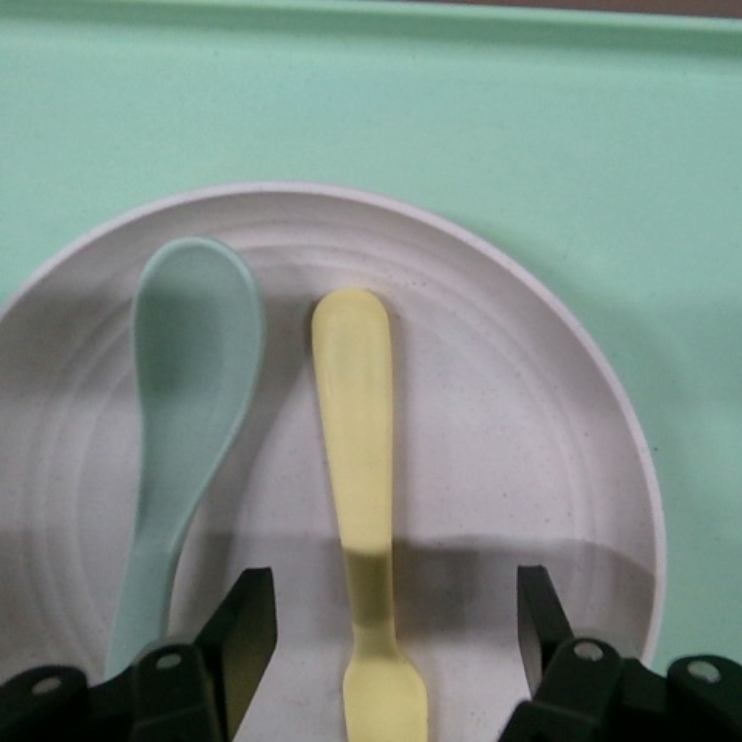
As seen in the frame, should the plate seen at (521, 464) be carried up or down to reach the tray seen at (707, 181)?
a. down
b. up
b. up
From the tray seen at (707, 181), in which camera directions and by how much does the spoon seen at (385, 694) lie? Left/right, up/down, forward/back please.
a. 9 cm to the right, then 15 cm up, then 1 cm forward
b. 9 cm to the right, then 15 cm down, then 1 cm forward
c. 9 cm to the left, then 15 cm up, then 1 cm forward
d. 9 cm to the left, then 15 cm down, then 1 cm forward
d. 9 cm to the left, then 15 cm down, then 1 cm forward
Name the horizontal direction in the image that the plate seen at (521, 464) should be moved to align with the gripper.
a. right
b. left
b. left
